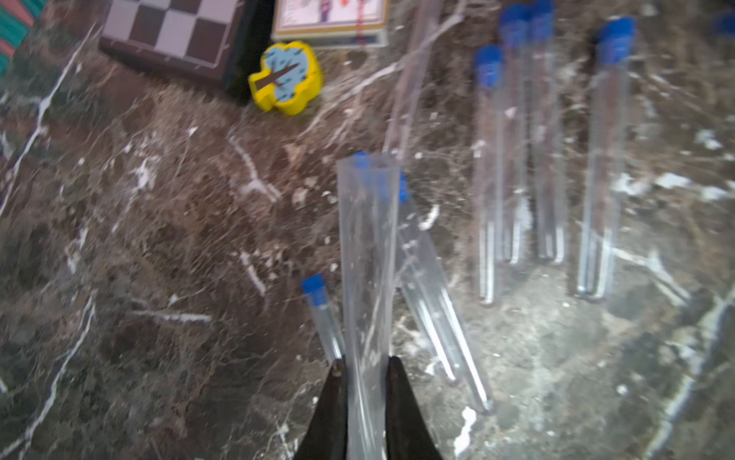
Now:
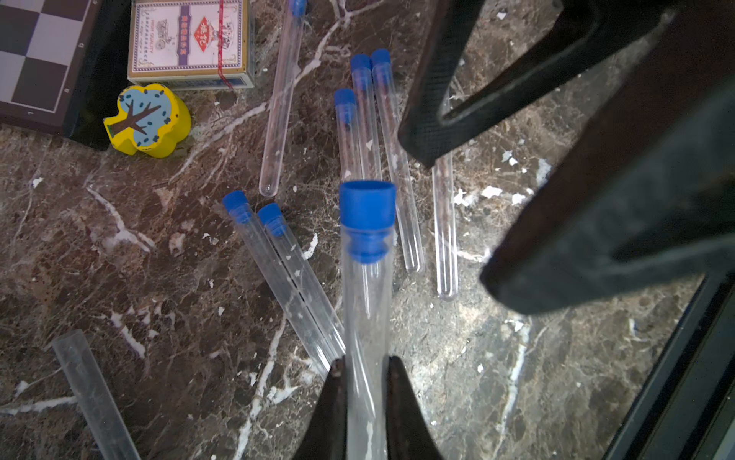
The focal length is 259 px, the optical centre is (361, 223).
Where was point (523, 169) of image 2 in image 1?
[728, 155]
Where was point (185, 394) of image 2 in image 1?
[296, 336]
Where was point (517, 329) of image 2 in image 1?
[684, 356]
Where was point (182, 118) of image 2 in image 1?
[317, 76]
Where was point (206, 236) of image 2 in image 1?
[326, 194]
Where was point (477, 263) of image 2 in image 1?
[636, 266]
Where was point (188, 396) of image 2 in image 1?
[298, 339]
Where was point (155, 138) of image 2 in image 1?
[292, 95]
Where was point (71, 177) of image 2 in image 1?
[217, 128]
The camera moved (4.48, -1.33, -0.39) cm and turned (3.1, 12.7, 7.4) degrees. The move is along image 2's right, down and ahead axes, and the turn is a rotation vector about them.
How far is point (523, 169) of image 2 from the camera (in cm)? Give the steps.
In image 1: (728, 155)
Lens distortion: small
With the camera's turn undone = (728, 155) rotated by (-3.1, -12.7, -7.4) degrees = (584, 150)
Disparity in x = 584 − 523 = 61 px
Pixels from centre = 584 − 361 = 223 px
Depth = (focal length × move right − pixels from centre × move ahead) ÷ disparity = (259 × 4.48 − 223 × (-0.39)) ÷ 61 = (1160.32 − (-86.97)) ÷ 61 = 1247.29 ÷ 61 = 20.4 cm
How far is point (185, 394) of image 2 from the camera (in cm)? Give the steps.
In image 1: (296, 336)
Lens distortion: small, but non-square pixels can throw off triangulation
Depth by eye ≈ 18.5 cm
